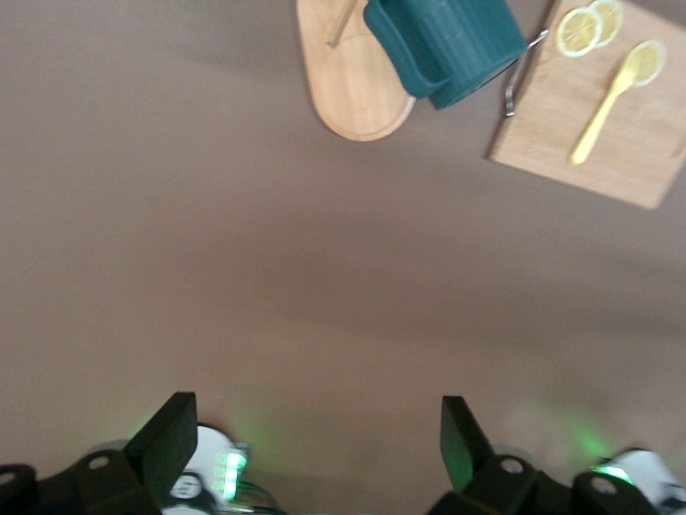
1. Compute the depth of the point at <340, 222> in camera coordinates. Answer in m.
Roughly 0.611 metres from the viewpoint.
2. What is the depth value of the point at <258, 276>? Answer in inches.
Roughly 24.5 inches.
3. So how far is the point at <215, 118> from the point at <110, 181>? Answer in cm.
Somewhere around 15.8 centimetres.
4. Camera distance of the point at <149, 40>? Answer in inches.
I'd estimate 18.6 inches.
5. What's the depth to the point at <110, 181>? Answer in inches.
Its depth is about 20.8 inches.
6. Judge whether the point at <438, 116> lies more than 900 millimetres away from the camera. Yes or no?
no
